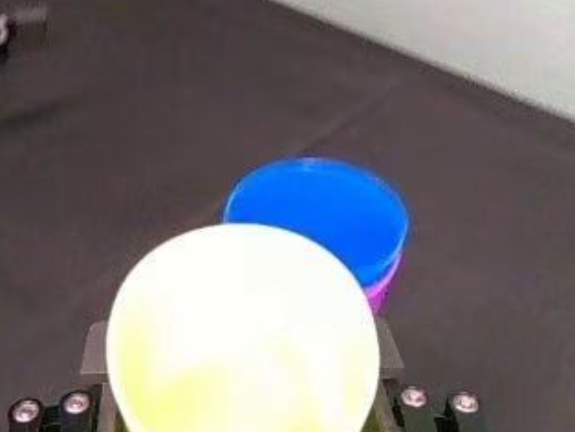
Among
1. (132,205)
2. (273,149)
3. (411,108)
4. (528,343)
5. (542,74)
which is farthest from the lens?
(542,74)

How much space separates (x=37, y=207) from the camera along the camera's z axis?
391 millimetres

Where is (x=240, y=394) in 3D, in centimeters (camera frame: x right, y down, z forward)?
(-1.3, 4.7, 19.5)

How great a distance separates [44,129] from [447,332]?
27.2cm

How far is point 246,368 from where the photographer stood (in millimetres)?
192

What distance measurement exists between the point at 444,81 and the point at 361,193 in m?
0.270

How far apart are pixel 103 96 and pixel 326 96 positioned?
0.507 ft

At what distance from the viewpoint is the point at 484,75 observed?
83.6 centimetres

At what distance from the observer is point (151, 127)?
1.509ft

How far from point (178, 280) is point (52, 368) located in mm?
165

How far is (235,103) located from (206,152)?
0.200 feet

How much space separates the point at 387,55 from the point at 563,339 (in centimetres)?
27.0

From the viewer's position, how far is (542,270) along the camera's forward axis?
1.278ft

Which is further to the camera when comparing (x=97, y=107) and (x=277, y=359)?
(x=97, y=107)

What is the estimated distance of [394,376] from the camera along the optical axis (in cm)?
17.5

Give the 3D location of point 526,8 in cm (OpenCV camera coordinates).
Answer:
(24.4, -21.5, 76.4)

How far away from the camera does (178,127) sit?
1.517 feet

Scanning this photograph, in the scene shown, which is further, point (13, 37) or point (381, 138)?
point (381, 138)

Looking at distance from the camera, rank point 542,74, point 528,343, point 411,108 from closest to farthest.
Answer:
point 528,343 < point 411,108 < point 542,74

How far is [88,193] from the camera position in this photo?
0.405m

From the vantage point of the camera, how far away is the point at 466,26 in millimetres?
822

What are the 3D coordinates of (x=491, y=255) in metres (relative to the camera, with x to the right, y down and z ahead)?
(0.105, 0.020, 0.395)

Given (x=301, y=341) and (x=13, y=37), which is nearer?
(x=301, y=341)
